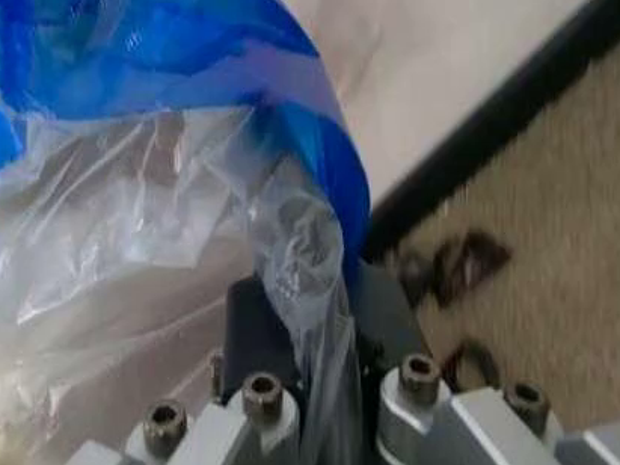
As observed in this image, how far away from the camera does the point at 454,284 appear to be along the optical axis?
47.7 centimetres

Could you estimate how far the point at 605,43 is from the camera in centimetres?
46.7

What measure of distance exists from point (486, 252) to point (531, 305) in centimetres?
5.7

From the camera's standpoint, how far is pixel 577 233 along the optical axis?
17.00 inches

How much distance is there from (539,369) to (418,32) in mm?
222

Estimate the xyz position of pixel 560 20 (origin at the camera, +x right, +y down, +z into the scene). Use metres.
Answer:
(0.212, -0.135, 0.452)

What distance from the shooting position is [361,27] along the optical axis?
319 mm

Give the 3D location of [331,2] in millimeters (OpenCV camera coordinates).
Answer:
(12, -106, 309)

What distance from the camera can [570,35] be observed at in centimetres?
45.9

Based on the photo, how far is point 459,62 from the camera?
44.3 cm

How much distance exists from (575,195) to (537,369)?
120mm

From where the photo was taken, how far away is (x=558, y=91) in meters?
0.48

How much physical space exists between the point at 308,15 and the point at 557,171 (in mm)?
271

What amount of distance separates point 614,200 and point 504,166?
0.09 m

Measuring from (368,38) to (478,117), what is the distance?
193 mm

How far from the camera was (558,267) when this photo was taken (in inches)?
16.91

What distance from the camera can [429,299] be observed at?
0.49 metres

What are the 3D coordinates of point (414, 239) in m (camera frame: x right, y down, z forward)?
(0.104, 0.006, 0.516)
